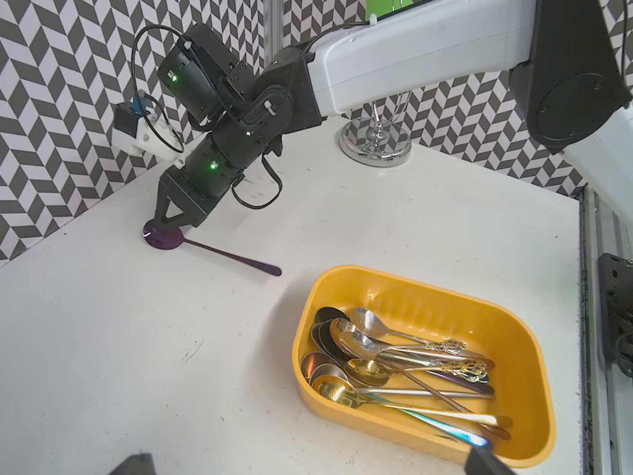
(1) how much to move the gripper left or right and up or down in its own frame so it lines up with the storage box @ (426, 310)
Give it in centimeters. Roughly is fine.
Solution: To line the gripper up with the storage box @ (426, 310) in its own frame, it should move 17 centimeters right and 13 centimeters down.
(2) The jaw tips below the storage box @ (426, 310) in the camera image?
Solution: Yes.
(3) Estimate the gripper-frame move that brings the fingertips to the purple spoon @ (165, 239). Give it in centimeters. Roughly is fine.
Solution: Measured from the fingertips in the gripper's frame, the purple spoon @ (165, 239) lies 17 centimeters left, 9 centimeters down and 38 centimeters forward.
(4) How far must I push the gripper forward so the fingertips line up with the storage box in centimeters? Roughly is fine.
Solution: The axial distance from the jaws to the storage box is 27 centimeters.
